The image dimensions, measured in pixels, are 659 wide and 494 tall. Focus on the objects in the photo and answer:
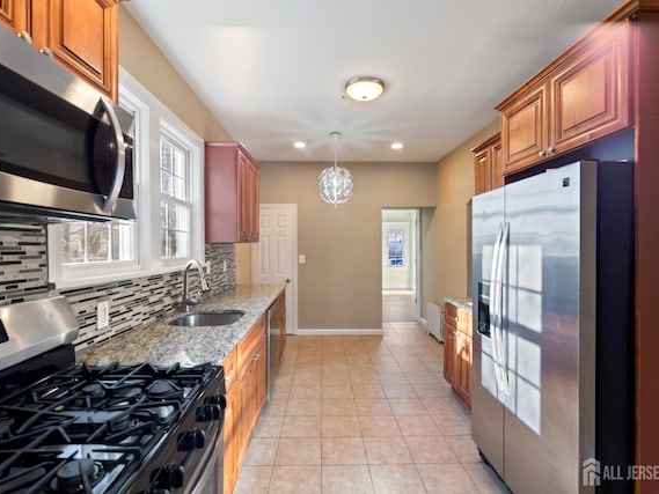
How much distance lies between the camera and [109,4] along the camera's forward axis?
4.10ft

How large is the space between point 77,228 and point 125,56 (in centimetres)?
100

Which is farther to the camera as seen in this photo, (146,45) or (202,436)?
(146,45)

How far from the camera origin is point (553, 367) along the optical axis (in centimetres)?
149

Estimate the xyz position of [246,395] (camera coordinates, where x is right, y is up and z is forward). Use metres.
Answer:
(-0.51, -0.90, 2.11)

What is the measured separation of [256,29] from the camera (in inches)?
82.4

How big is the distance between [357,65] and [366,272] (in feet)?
11.3

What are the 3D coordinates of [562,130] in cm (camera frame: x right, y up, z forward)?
(125, 63, 184)

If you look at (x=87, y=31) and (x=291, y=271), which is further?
(x=291, y=271)

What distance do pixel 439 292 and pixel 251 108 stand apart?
3707 millimetres

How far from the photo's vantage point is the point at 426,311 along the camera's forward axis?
18.7 feet

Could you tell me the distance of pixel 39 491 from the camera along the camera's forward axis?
64 centimetres

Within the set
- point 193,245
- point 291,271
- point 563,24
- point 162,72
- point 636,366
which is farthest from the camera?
point 291,271

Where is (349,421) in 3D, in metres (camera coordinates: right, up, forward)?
(0.16, -1.38, 2.72)

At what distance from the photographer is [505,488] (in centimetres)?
198

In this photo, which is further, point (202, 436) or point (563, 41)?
point (563, 41)

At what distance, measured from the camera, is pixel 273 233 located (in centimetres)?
540

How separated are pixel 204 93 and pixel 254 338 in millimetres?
2118

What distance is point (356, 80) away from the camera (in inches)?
106

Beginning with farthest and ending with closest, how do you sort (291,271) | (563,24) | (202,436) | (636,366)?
(291,271)
(563,24)
(636,366)
(202,436)

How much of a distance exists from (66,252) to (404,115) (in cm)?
299

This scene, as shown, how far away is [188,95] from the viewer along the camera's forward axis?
2.84 metres

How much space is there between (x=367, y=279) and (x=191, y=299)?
3203mm
